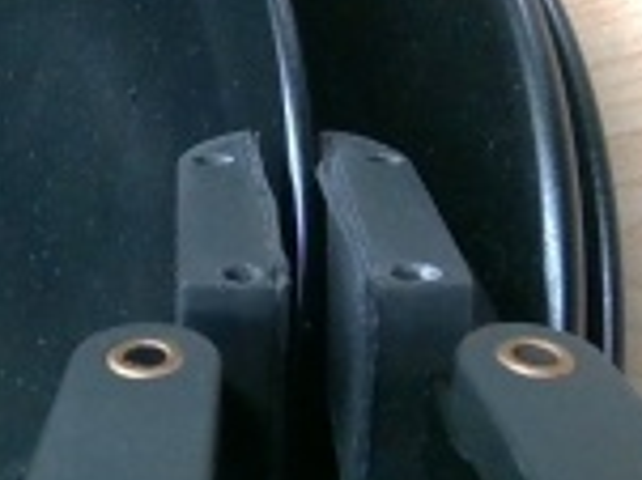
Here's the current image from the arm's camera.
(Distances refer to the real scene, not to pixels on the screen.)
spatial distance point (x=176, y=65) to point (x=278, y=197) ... 6 centimetres
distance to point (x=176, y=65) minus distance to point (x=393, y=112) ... 4 centimetres
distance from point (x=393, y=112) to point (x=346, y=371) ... 4 centimetres
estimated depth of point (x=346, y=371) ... 8 centimetres
